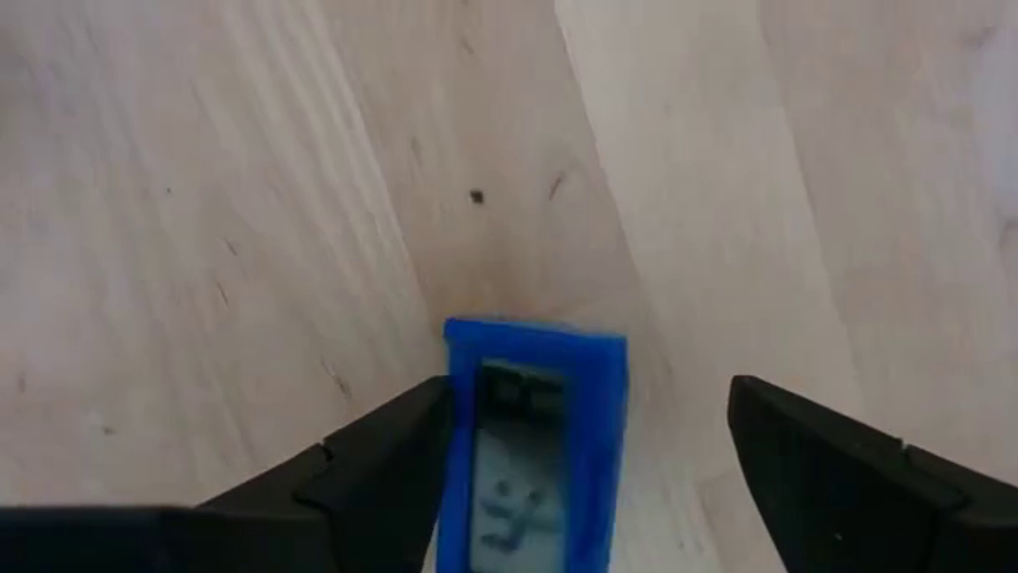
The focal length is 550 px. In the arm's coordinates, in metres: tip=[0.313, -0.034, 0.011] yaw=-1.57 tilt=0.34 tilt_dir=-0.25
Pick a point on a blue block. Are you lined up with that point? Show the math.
Blue block: at (529, 474)
Going straight down, the gripper lands at: (590, 395)
Gap right in the picture ≈ -0.012 m
Gap up in the picture ≈ -0.015 m
Picture right, in the arm's axes = (cos(yaw), sin(yaw)) = (cos(-1.57), sin(-1.57)) = (0.001, -1.000)
Picture up, in the arm's axes = (-sin(yaw), cos(yaw)) = (1.000, 0.001)
Move = gap right × picture right + gap up × picture up = -0.012 × (0.001, -1.000) + (-0.015) × (1.000, 0.001) = (-0.015, 0.012) m
New position = tip + move = (0.313, -0.034) + (-0.015, 0.012) = (0.298, -0.022) m
Distance to move = √((-0.015)² + 0.012²) = 0.019 m
Lined up (within 0.02 m)? 0.019 < 0.02, so yes
